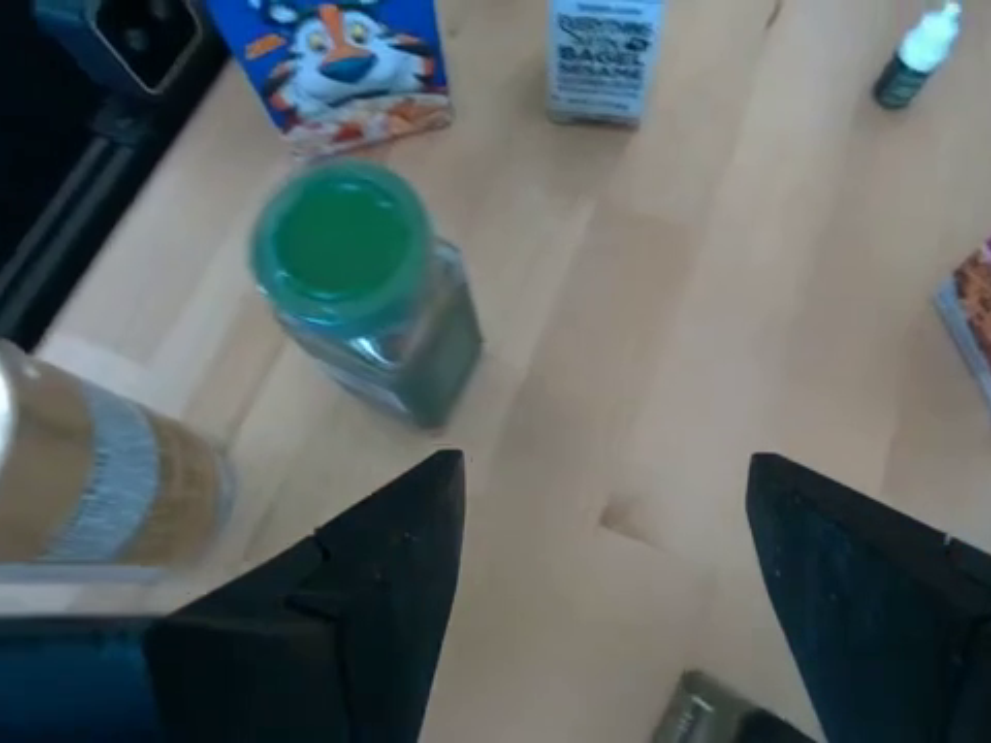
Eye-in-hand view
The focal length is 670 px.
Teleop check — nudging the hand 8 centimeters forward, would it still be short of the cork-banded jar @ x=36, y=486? no
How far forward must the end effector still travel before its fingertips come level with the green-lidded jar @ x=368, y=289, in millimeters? The forward offset of the green-lidded jar @ x=368, y=289 from the gripper's fingertips along the gripper's axis is 60 millimeters.
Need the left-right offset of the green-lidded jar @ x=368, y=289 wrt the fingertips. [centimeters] The side offset from the fingertips to the green-lidded jar @ x=368, y=289 works out to 5.3 centimeters to the left.
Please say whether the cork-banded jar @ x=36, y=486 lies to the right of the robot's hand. no
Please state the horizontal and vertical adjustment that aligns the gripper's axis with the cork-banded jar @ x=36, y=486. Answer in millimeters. The sideways and vertical offset from the gripper's axis to the cork-banded jar @ x=36, y=486 is 128 millimeters to the left and 23 millimeters down.
